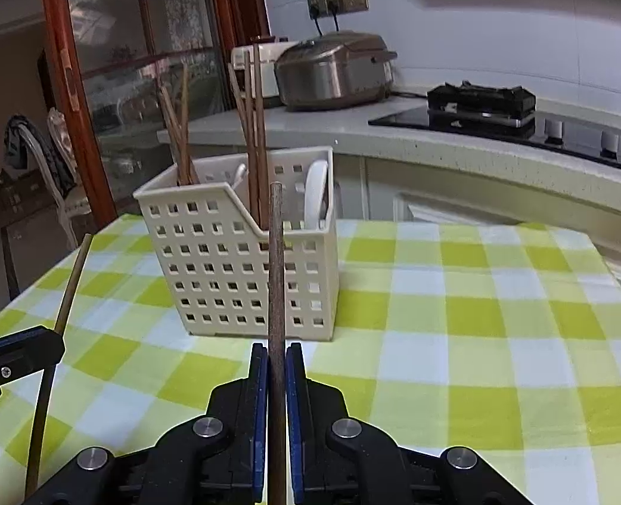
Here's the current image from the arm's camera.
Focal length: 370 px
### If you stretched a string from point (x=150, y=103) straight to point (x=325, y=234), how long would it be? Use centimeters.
Just about 126.1 cm.

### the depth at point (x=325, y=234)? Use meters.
Point (x=325, y=234) sits about 0.259 m away.

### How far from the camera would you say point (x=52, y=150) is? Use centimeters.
Roughly 194.0 cm.

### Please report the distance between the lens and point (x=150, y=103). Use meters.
About 1.216 m.

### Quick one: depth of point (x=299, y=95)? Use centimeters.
About 92.6 cm from the camera.

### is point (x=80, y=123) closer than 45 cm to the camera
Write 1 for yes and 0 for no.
0

